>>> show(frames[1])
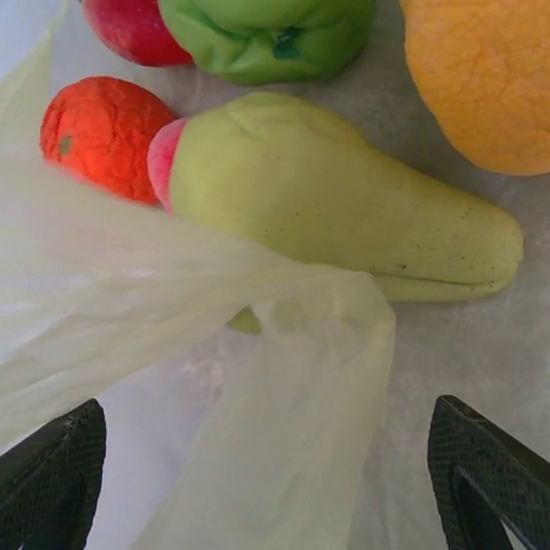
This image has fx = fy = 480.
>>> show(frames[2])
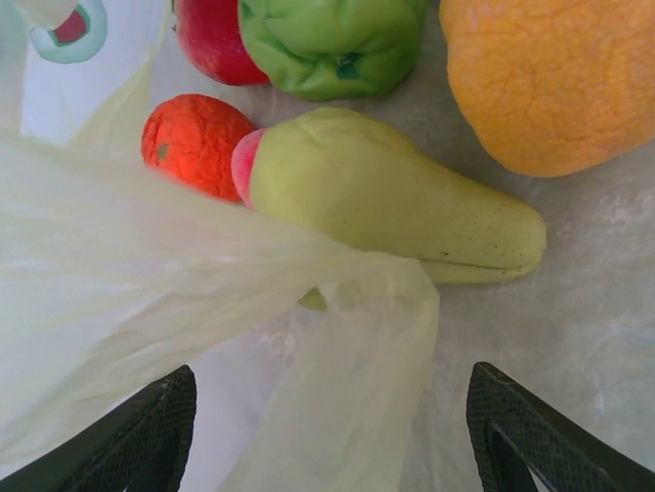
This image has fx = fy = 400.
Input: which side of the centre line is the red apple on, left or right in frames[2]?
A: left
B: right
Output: A
